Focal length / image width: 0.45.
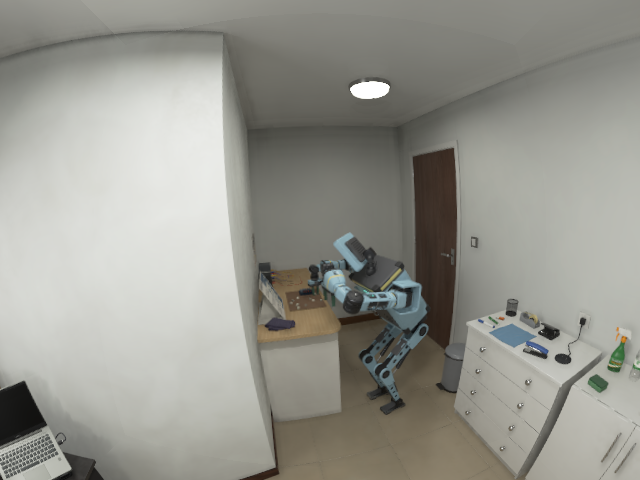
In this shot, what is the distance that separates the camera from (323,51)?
50.62 inches

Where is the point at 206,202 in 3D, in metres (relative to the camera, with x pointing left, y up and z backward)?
(0.444, 0.147, -1.062)

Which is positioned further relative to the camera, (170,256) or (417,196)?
(417,196)

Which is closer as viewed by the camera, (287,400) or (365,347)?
(287,400)

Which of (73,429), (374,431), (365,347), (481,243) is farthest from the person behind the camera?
(365,347)

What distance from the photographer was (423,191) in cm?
286.9

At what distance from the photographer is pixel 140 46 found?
817 mm

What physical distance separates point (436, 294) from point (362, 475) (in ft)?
6.360

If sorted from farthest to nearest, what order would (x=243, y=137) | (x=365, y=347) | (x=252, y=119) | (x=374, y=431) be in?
1. (x=365, y=347)
2. (x=252, y=119)
3. (x=243, y=137)
4. (x=374, y=431)

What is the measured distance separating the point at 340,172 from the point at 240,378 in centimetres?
252.2

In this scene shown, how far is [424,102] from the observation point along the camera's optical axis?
220.7 cm

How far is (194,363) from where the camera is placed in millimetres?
1092

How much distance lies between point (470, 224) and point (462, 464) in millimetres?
1815

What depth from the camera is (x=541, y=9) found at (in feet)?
2.120

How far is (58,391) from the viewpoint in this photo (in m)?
0.761

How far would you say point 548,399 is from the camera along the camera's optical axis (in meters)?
0.923

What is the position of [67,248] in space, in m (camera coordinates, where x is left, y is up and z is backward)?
(0.949, -0.032, -0.791)

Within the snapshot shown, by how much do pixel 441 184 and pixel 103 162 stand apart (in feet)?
8.507

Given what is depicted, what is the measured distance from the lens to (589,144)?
98.8 cm

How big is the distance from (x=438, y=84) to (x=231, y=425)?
8.167 feet

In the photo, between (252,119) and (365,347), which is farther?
(365,347)

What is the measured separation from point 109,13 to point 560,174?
2284mm

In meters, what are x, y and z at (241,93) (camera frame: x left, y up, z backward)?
(0.555, 1.035, -1.808)
